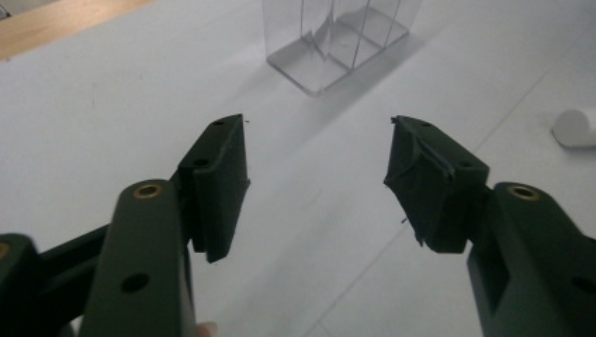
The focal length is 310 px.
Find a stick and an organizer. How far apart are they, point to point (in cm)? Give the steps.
Stick: pixel (577, 127), depth ≈ 20.0 cm
Organizer: pixel (338, 37), depth ≈ 20.1 cm
Offset in the image plane ≈ 16.9 cm
Depth offset = 20.1 - 20.0 = 0.1 cm
Straight-line distance = √(offset in the image plane² + depth offset²) = √(16.9² + 0.1²) = 16.9 cm
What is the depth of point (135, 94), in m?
0.226
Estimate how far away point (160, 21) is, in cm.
27.5
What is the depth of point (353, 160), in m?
0.201
